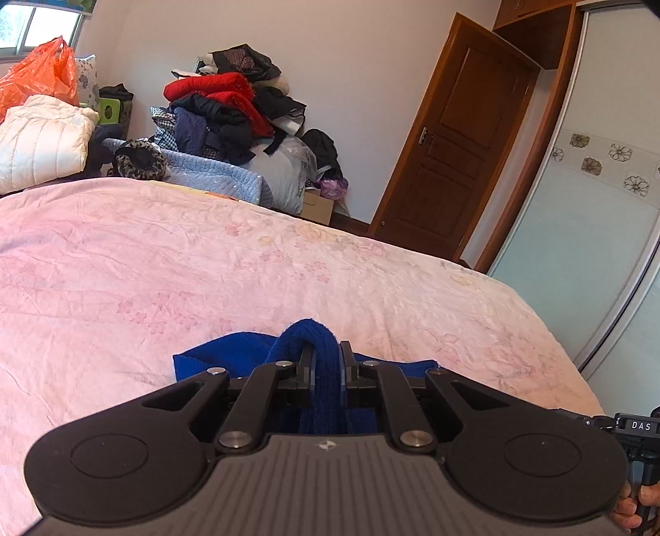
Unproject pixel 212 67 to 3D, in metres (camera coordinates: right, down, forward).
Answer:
(-0.698, -1.271, 1.497)

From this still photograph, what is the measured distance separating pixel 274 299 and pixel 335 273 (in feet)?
0.52

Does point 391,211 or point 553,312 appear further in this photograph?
point 391,211

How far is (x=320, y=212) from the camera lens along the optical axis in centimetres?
200.9

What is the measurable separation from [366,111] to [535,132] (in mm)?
1412

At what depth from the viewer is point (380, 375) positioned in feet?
0.29

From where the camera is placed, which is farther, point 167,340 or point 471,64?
point 471,64

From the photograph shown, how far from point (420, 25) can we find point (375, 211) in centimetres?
161.7

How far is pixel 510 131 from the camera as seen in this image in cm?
207.5

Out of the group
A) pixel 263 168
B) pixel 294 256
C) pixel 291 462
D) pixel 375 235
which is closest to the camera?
pixel 291 462

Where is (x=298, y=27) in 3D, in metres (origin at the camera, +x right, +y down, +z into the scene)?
(-0.196, -1.784, 1.697)

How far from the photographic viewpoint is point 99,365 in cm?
21.8

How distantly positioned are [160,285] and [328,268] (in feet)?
0.96

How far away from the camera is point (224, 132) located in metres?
1.42

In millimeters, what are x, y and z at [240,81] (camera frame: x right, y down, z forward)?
(-452, -1024, 1370)

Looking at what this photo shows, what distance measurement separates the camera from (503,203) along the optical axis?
2.20m

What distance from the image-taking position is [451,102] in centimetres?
197.0

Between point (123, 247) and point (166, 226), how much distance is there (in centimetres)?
10.0

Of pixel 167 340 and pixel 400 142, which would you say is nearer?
pixel 167 340

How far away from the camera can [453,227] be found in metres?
2.52

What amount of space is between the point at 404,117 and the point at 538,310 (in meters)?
1.73

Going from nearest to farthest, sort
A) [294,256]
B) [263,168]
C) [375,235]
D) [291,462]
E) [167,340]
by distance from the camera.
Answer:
[291,462] → [167,340] → [294,256] → [263,168] → [375,235]

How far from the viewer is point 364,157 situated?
87.75 inches
